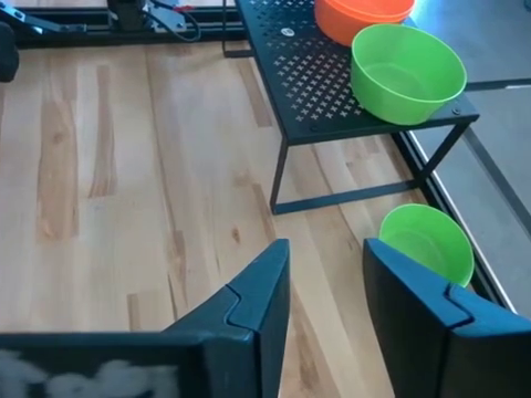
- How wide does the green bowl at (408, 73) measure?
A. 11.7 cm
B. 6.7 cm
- A.
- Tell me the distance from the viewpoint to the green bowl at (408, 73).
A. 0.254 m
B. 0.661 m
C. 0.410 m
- C.
